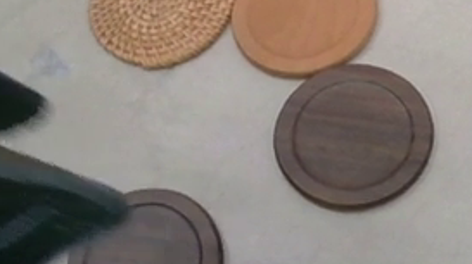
Someone sharing the camera's viewpoint is told to glance toward the dark coaster at pixel (355, 128). With 12 o'clock straight ahead, should they glance nearer 3 o'clock or 9 o'clock? 3 o'clock
If an object at the centre and the dark coaster at pixel (355, 128) were listed from right to left, would the dark coaster at pixel (355, 128) be listed before or after the centre object? before
